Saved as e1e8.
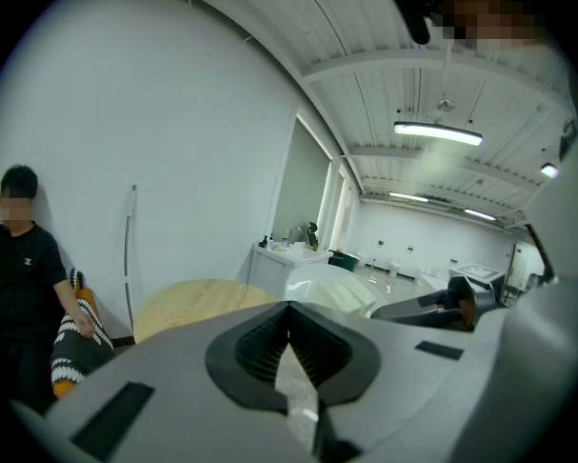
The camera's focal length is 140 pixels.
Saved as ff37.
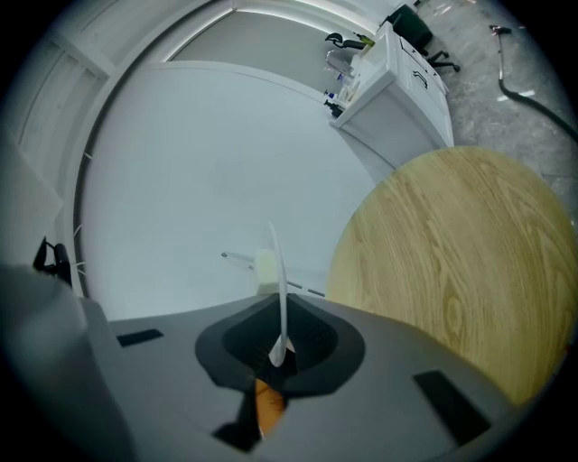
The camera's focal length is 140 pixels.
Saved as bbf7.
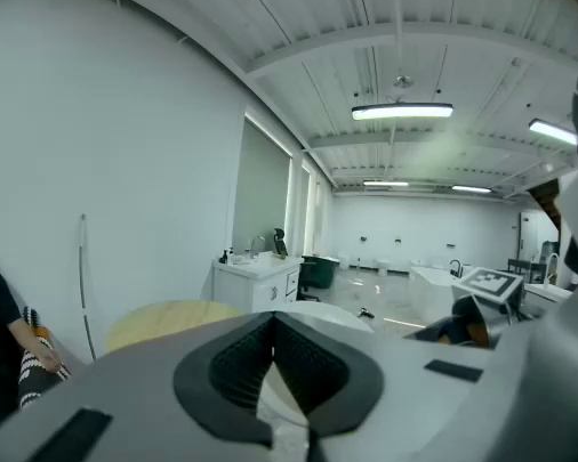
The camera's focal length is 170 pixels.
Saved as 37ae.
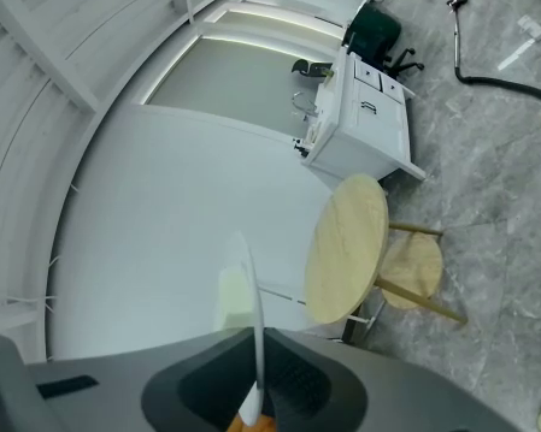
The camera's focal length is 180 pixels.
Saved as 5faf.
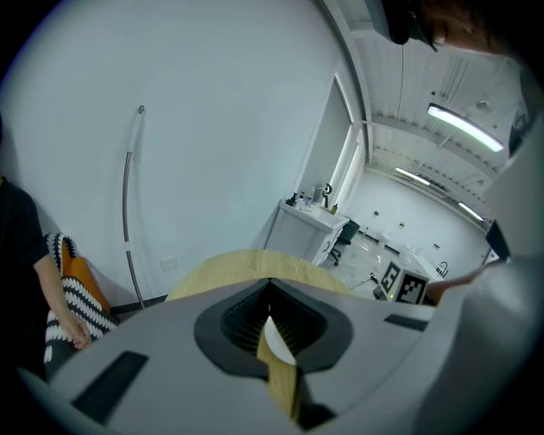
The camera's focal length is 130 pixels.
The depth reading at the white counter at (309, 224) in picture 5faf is 0.98 m.
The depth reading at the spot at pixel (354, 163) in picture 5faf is 2.98 m.
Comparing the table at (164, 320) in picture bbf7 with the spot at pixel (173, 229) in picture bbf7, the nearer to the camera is the table at (164, 320) in picture bbf7.
